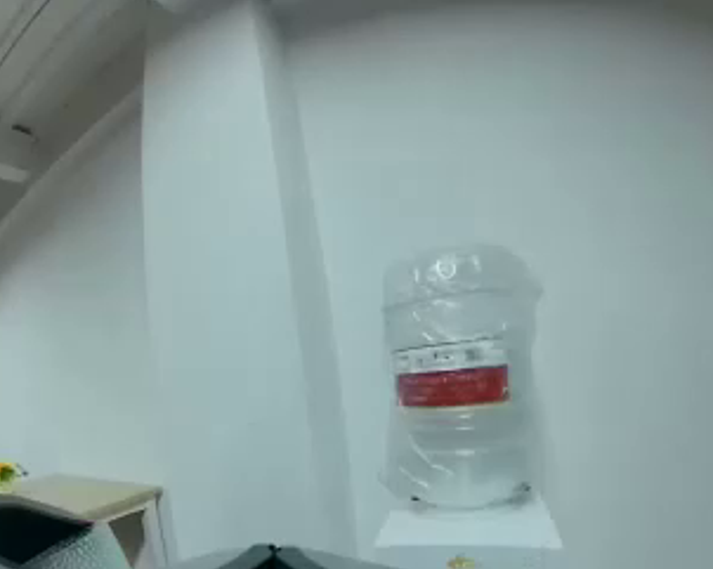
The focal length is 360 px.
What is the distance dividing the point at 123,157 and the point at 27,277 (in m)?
1.146

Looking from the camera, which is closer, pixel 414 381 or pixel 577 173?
pixel 414 381

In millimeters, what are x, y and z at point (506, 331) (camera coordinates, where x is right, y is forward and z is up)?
(246, 579, -69)

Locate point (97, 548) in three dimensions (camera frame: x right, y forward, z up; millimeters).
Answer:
(-188, 169, -189)

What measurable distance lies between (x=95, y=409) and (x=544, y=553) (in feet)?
6.104

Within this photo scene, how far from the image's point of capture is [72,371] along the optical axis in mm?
1481

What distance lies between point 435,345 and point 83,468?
190.1 cm

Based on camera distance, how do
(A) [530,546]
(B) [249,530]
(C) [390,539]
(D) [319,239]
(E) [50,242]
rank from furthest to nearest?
(E) [50,242], (D) [319,239], (B) [249,530], (C) [390,539], (A) [530,546]

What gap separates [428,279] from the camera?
616mm

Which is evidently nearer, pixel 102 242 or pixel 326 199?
pixel 326 199

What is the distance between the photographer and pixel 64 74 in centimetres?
161.7

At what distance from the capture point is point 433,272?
61.7cm

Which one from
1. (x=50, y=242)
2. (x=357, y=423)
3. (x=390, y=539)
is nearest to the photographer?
(x=390, y=539)

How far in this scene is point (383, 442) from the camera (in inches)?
37.70

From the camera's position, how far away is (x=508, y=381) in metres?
0.563

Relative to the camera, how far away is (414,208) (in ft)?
3.633

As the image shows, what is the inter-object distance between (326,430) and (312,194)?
761 mm

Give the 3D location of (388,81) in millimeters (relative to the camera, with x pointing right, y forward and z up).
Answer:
(125, 1232, 702)

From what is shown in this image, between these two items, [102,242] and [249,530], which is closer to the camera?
[249,530]

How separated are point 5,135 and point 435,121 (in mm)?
2549

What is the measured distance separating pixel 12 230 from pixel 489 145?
302.4cm

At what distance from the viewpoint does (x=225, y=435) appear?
0.853 metres

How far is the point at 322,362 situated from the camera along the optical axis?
3.097ft
